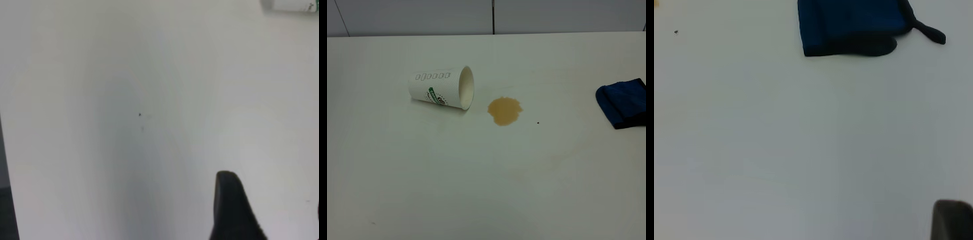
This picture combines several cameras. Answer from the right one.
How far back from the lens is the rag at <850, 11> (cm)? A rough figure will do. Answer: 59
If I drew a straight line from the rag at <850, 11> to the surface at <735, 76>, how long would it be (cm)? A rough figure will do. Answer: 15
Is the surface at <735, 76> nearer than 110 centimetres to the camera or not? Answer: Yes
